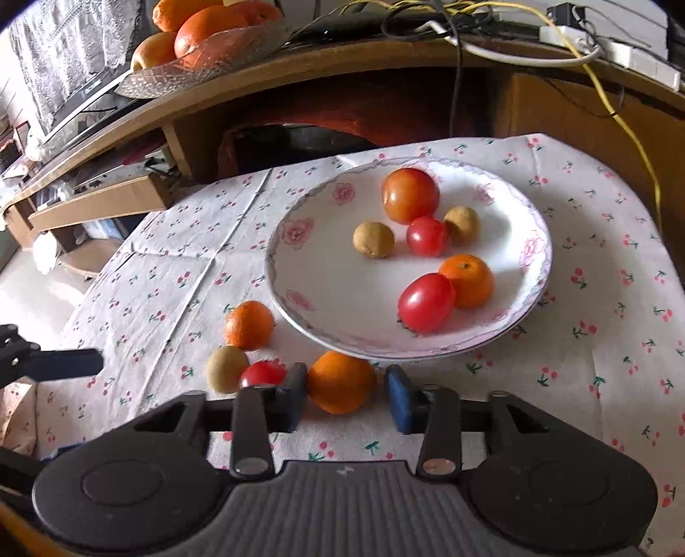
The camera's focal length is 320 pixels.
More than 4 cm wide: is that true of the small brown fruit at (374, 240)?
no

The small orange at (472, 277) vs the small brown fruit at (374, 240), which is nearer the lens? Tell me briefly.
Going with the small orange.

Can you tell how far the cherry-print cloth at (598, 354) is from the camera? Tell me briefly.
14.2 cm.

